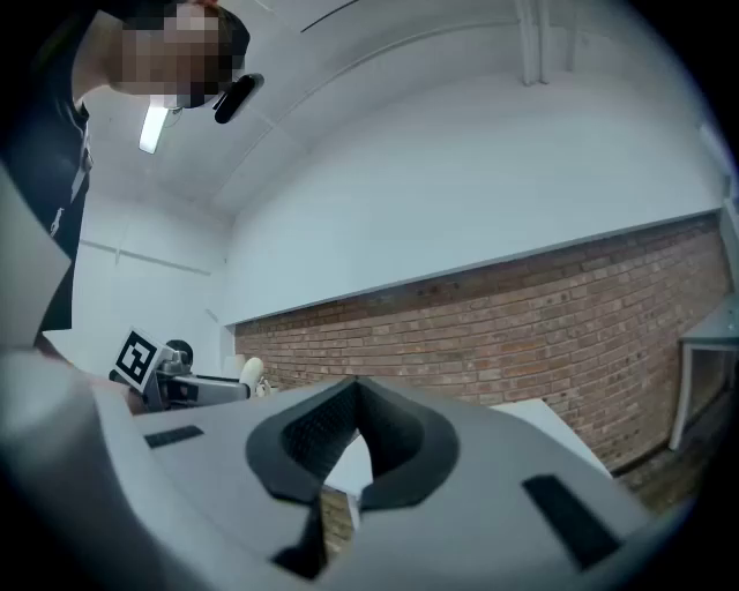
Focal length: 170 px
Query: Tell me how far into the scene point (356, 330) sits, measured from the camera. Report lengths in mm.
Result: 1066
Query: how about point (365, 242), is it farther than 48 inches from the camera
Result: no
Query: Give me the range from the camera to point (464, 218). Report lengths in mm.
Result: 756
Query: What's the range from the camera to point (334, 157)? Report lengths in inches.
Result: 49.0
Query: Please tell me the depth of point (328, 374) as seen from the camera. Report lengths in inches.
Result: 43.1
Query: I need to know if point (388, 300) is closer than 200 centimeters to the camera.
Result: yes
